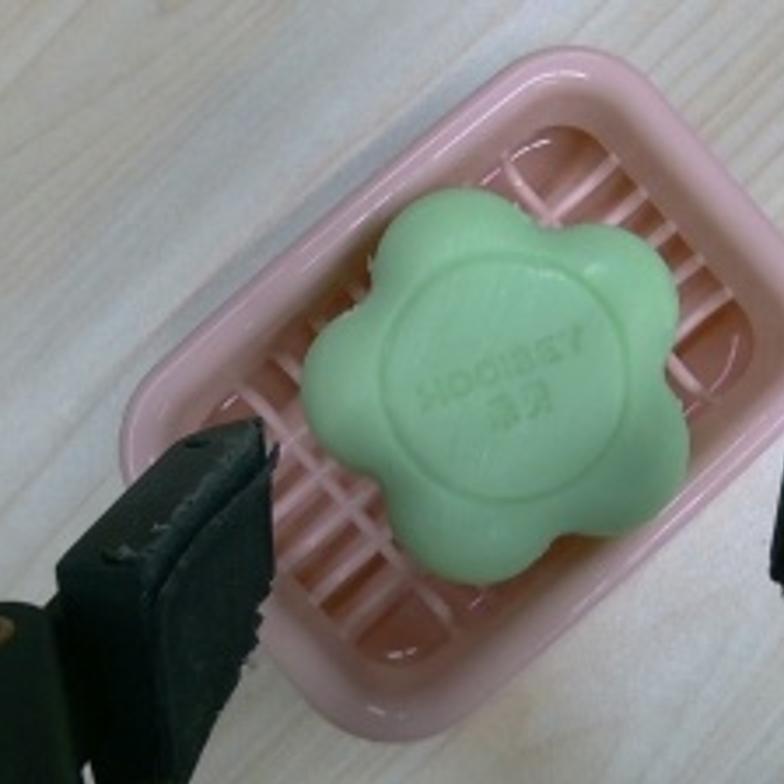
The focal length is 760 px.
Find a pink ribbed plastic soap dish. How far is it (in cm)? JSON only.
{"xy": [768, 299], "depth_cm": 14.3}
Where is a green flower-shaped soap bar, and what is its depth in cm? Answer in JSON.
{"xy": [498, 379], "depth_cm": 11.7}
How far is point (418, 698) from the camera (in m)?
0.138
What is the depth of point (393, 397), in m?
0.117
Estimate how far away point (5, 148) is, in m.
0.165
